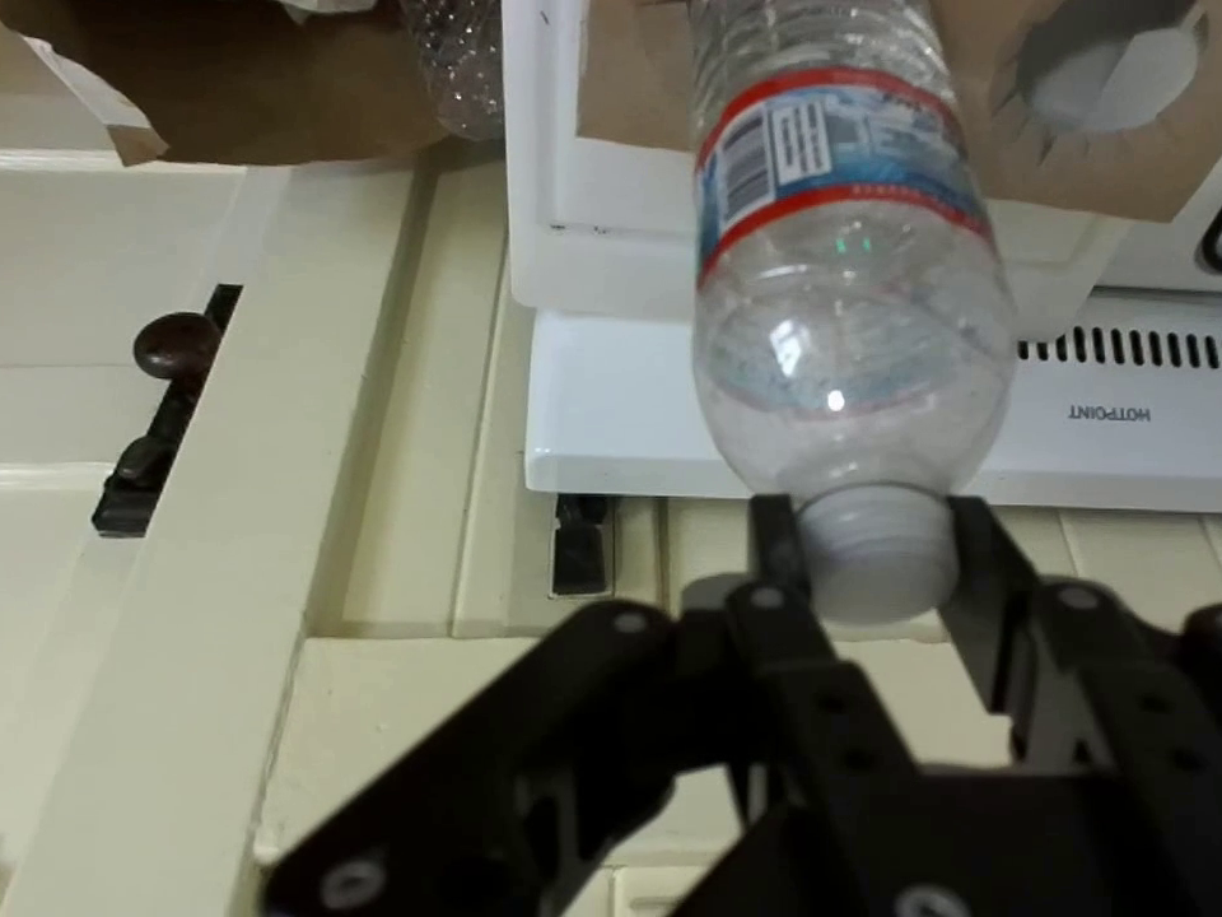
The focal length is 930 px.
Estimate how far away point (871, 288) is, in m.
0.17
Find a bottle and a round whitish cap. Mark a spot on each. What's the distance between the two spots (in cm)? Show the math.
Bottle: pixel (853, 329), depth ≈ 16.7 cm
Round whitish cap: pixel (875, 530), depth ≈ 15.5 cm
Gap in the image plane ≈ 3.5 cm
Depth gap = 16.7 - 15.5 = 1.2 cm
Straight-line distance = √(gap in the image plane² + depth gap²) = √(3.5² + 1.2²) = 3.7 cm
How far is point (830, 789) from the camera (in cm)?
8.4
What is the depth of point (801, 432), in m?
0.17
